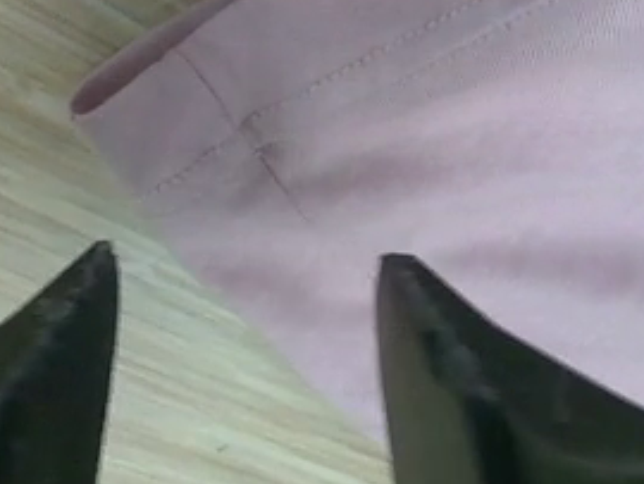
Q: Which has more distance from the camera: the surface at (347,275) or the surface at (10,354)?
A: My answer is the surface at (347,275).
Q: Which has more distance from the camera: the surface at (301,380) or the surface at (1,170)?
A: My answer is the surface at (301,380).
Q: Which has more distance from the camera: the surface at (366,149) or the surface at (75,394)?
A: My answer is the surface at (366,149).
